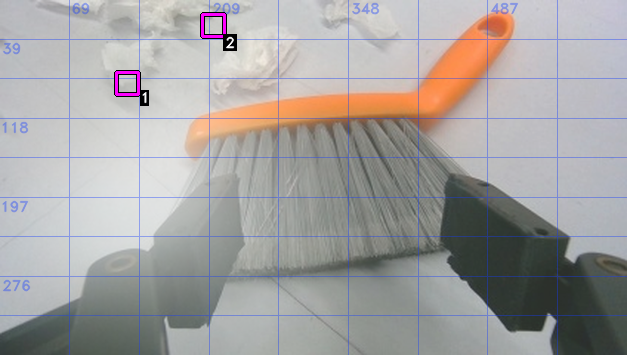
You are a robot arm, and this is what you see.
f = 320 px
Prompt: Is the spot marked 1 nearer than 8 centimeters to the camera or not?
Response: Nope.

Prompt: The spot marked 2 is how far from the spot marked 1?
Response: approx 6.9 centimeters

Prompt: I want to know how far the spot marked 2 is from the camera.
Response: It's about 20.8 centimeters away.

